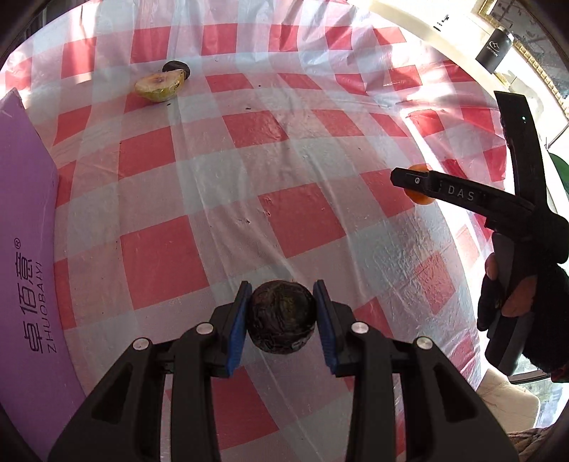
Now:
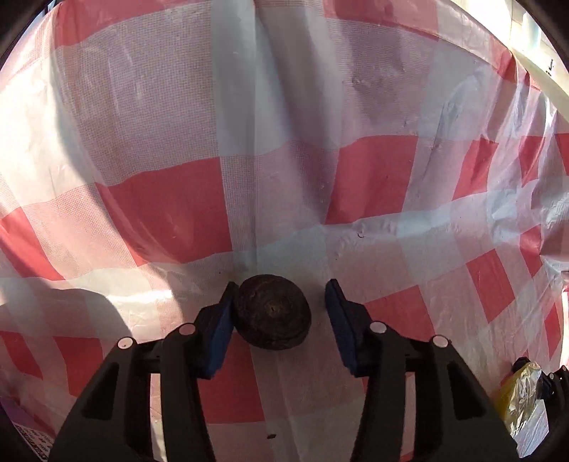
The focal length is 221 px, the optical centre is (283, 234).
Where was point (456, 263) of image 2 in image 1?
[270, 72]
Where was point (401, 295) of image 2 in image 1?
[233, 75]
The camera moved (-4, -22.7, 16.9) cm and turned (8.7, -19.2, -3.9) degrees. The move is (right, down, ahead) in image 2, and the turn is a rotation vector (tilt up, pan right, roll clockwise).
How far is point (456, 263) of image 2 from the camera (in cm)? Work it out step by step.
Same point in image 1: (270, 72)
Lens distortion: too large to triangulate
Depth by eye ≈ 12.8 cm
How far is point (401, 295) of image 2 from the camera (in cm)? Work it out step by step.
Same point in image 1: (233, 75)
Lens distortion: too large to triangulate
Depth by eye ≈ 12.0 cm
